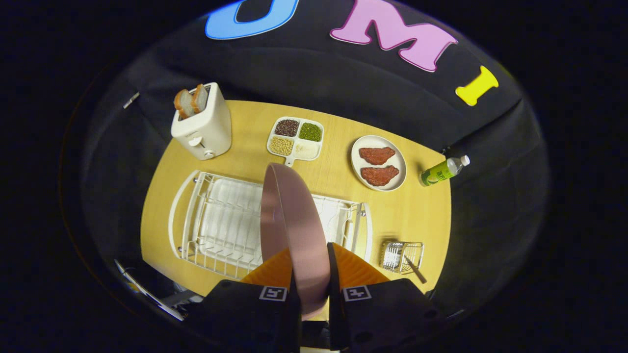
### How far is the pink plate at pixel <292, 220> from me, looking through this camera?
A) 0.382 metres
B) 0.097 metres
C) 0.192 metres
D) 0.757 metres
B) 0.097 metres

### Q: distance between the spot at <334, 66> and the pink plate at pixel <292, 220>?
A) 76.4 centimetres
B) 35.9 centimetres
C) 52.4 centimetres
C) 52.4 centimetres

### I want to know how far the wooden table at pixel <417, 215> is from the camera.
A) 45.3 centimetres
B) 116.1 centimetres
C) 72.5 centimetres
A) 45.3 centimetres

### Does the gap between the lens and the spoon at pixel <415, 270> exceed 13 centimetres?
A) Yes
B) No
A) Yes

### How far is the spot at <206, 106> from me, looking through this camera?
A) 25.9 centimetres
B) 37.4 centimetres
A) 25.9 centimetres

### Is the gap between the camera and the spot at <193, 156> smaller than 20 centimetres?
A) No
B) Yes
A) No

